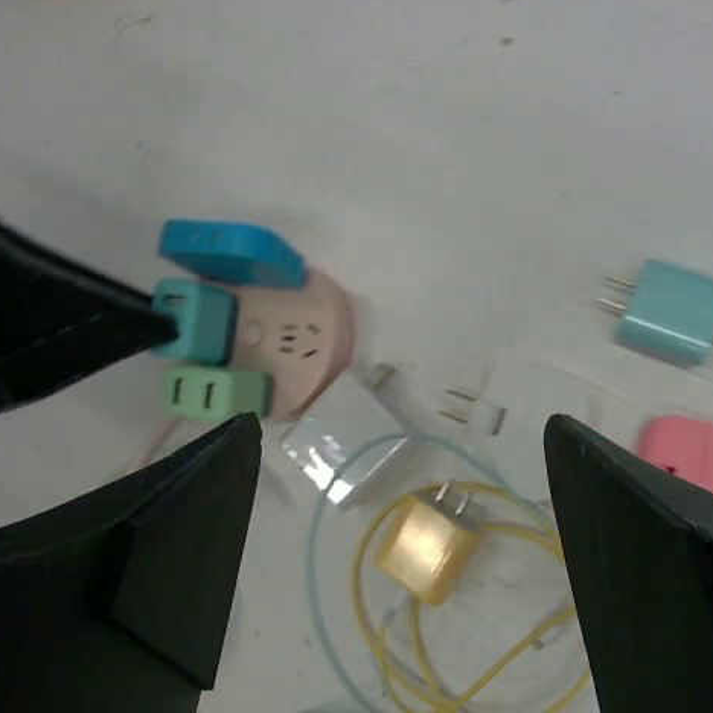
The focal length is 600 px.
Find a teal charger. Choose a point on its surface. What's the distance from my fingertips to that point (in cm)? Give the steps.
Where the fingertips would meet: pixel (401, 429), depth ~ 14.9 cm
Teal charger: pixel (674, 317), depth ~ 28.3 cm
Ahead = object depth - fingertip depth = 28.3 - 14.9 = 13.4 cm
Right of the fingertips ~ 12.8 cm
Down from the fingertips ~ -3.7 cm
Distance = sqrt(ahead**2 + right**2 + down**2) = sqrt(13.4**2 + 12.8**2 + (-3.7)**2) = 18.9 cm
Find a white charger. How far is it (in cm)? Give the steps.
Position in the image: (349, 415)
Edge pixels: (311, 478), (386, 403)
Size in pixels = sqrt((386 - 311)**2 + (478 - 403)**2) = 106 px
Actual size ~ 5.6 cm
Distance = focal length * actual size / size in pixels = 600 * 5.6 / 106 = 31.7 cm
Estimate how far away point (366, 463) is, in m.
0.312
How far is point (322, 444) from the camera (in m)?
0.319
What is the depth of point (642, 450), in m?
0.298
